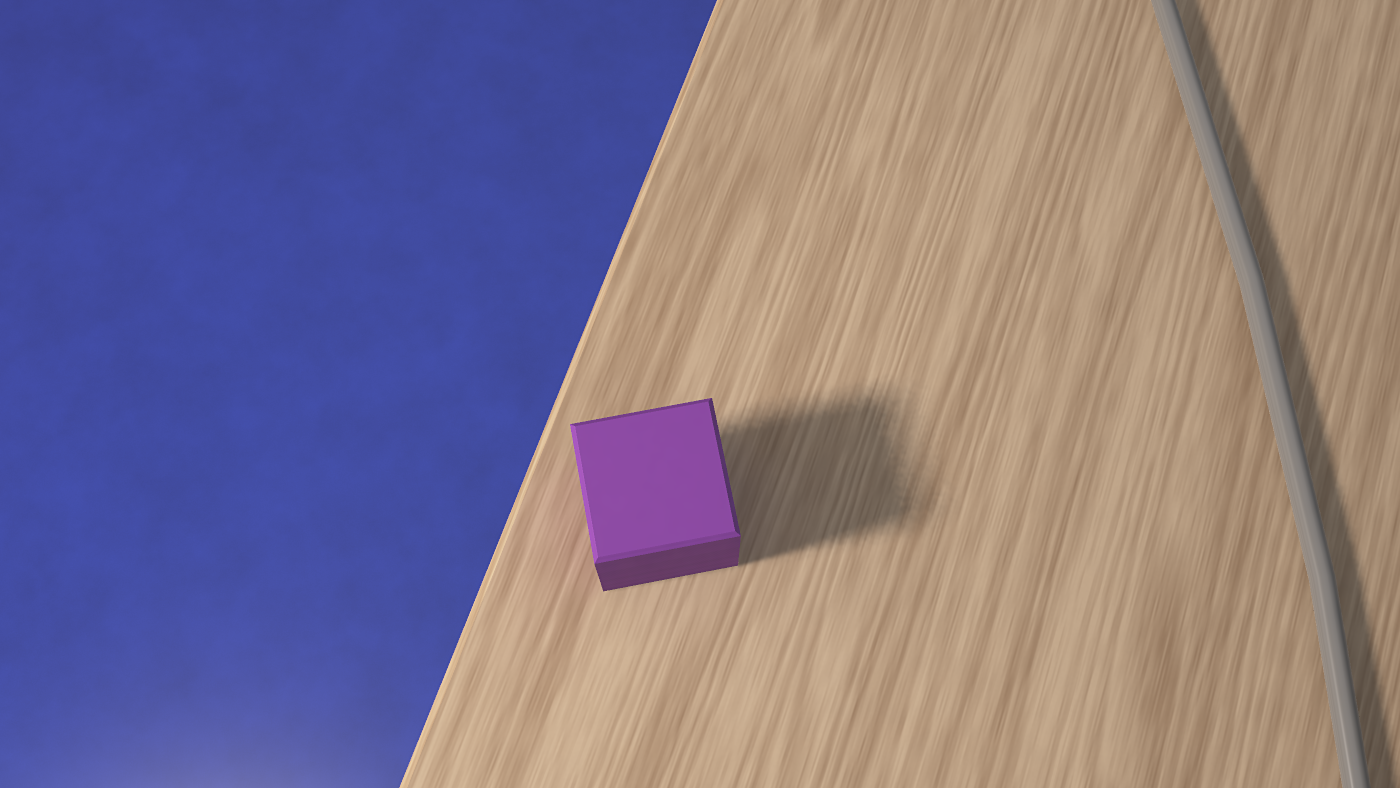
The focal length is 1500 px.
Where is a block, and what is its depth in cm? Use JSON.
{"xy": [656, 494], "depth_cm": 30.9}
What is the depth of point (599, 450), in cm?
31.2
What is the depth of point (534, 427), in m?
1.253
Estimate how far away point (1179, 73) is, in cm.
37.0
